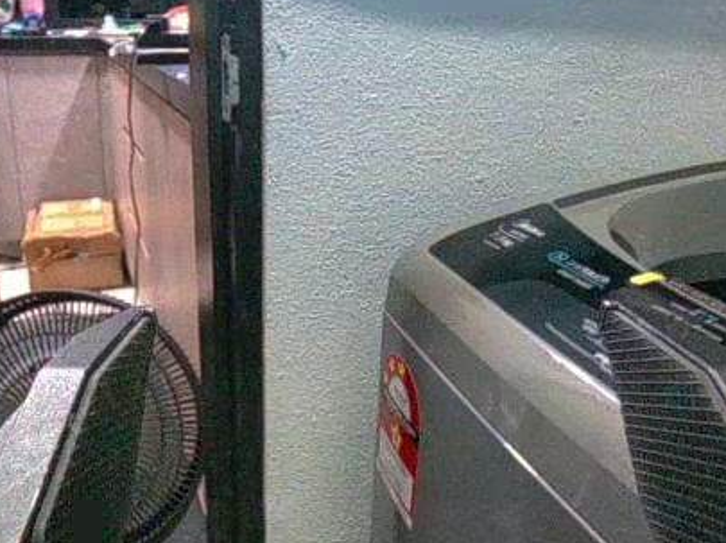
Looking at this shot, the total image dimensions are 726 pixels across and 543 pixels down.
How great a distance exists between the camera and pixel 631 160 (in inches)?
30.01

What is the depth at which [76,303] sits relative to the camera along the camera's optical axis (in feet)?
2.721

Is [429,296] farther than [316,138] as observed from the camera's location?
No

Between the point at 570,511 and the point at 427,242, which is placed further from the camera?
the point at 427,242

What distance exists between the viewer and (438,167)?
26.22 inches

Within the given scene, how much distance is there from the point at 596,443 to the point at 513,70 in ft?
1.416

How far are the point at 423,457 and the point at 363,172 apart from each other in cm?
26.4

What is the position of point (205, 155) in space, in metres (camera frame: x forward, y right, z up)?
(0.619, -0.137, 0.102)

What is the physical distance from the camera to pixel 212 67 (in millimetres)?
570

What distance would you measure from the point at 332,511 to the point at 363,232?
0.304 meters

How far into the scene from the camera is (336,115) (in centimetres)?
60.6

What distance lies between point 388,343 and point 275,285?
15.4 centimetres

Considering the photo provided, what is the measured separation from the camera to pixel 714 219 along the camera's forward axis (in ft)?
1.939

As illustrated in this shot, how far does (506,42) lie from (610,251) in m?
0.280

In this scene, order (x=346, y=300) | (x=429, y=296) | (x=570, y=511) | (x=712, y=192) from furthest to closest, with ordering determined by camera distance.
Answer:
(x=346, y=300) > (x=712, y=192) > (x=429, y=296) > (x=570, y=511)

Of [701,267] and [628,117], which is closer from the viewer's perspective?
[701,267]

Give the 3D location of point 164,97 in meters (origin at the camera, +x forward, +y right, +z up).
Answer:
(1.175, -0.332, 0.290)

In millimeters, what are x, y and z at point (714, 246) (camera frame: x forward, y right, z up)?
(597, 277, 21)

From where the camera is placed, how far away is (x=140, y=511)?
0.844 m

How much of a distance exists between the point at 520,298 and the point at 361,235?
25.9 cm

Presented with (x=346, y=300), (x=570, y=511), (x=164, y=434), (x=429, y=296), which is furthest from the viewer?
(x=164, y=434)

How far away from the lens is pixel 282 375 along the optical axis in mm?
679

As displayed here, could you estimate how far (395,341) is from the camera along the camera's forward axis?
51.2 cm
